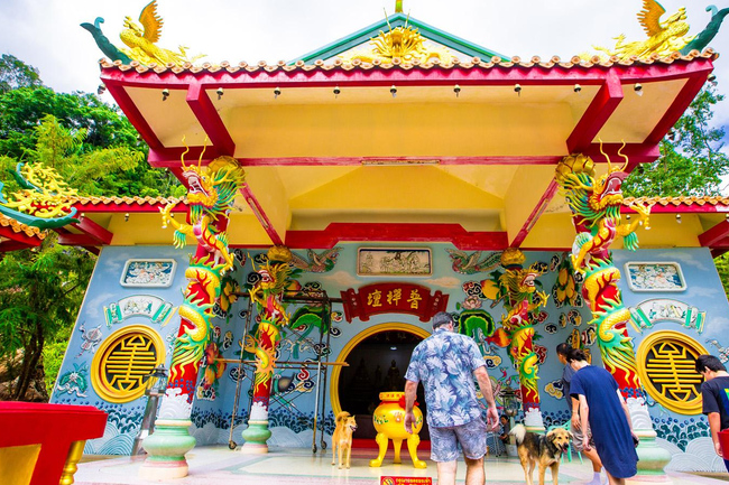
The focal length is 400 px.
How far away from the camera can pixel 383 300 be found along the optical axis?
25.0 ft

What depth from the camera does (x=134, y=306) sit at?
6.96 metres

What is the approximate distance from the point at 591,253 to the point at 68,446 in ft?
14.4

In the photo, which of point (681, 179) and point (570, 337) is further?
point (681, 179)

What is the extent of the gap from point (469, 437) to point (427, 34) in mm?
5574

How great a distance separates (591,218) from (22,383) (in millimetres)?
9473

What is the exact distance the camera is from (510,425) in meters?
6.59

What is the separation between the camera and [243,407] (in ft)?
24.4

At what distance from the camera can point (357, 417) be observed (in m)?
9.07

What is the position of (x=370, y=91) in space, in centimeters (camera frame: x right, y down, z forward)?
(7, -166, 437)

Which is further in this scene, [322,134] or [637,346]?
[637,346]

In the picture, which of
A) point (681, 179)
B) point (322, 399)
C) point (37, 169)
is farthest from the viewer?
point (681, 179)

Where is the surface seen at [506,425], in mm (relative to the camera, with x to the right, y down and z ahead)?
(2462, 3159, 6812)

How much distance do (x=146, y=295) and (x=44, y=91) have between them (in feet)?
57.1

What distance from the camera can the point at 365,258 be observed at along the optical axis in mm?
7791

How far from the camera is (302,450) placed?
6.70 m

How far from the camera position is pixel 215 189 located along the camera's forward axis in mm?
4599

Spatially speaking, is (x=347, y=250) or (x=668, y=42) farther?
(x=347, y=250)

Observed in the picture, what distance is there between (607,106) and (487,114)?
1261 mm

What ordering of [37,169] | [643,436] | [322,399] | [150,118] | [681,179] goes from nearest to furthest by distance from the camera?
[643,436] → [150,118] → [37,169] → [322,399] → [681,179]

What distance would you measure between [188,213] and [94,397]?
13.8ft

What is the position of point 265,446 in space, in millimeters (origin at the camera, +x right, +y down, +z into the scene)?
(-1560, 3232, 6398)

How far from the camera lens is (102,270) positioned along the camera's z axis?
284 inches
